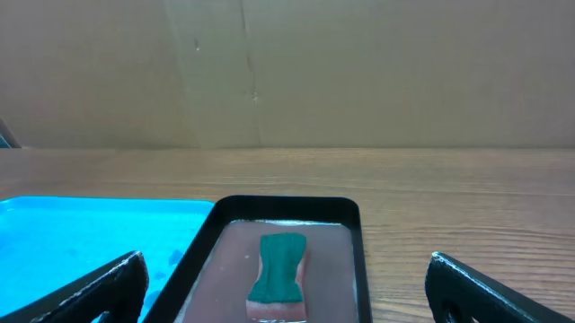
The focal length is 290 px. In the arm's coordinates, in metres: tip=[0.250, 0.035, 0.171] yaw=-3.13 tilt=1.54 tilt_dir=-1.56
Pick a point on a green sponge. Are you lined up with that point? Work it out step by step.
Green sponge: pixel (278, 266)
Where the gripper would land, going straight down: below the image
Error right in the image ≈ -0.018 m
Error up in the image ≈ 0.151 m
Image right, in the arm's axes = (cos(yaw), sin(yaw)) = (cos(-3.13), sin(-3.13)) = (-1.000, -0.012)
Image up, in the arm's axes = (-sin(yaw), cos(yaw)) = (0.012, -1.000)
Move = error right × image right + error up × image up = -0.018 × (-1.000, -0.012) + 0.151 × (0.012, -1.000) = (0.020, -0.151) m
New position = tip + move = (0.250, 0.035) + (0.020, -0.151) = (0.270, -0.116) m
Length of the move = √(0.020² + (-0.151)²) = 0.152 m
Lined up (within 0.02 m)? 0.152 ≥ 0.02, so no
